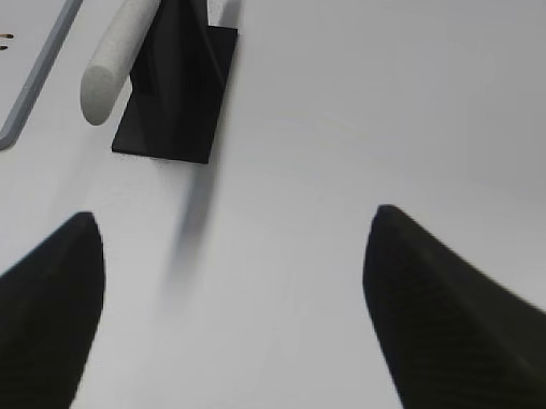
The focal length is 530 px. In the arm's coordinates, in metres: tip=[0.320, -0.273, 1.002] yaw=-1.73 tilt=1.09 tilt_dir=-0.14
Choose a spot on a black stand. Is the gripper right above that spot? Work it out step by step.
Black stand: pixel (178, 66)
Going straight down, the gripper lands: below the picture
Gap right in the picture ≈ -0.046 m
Gap up in the picture ≈ 0.237 m
Picture right, in the arm's axes = (cos(yaw), sin(yaw)) = (cos(-1.73), sin(-1.73)) = (-0.159, -0.987)
Picture up, in the arm's axes = (-sin(yaw), cos(yaw)) = (0.987, -0.159)
Move = gap right * picture right + gap up * picture up = -0.046 * (-0.159, -0.987) + 0.237 * (0.987, -0.159) = (0.241, 0.008) m
New position = tip + move = (0.320, -0.273) + (0.241, 0.008) = (0.561, -0.265) m
Length of the move = sqrt(0.241^2 + 0.008^2) = 0.241 m
Lined up (within 0.02 m)? 0.241 >= 0.02, so no
